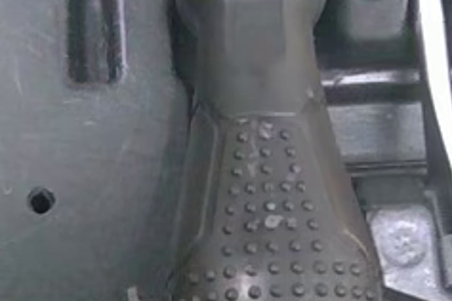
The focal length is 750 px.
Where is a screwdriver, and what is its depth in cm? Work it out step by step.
Location: (275, 282)
Edges: (183, 200), (353, 194)
Apparent span = √((353 - 183)² + (200 - 194)²) = 170 px
Actual span ≈ 1.9 cm
Depth = focal length × actual span / apparent span = 750 × 1.9 / 170 = 8.4 cm
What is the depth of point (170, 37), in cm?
11.4
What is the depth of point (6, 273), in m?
0.108
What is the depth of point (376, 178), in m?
0.116
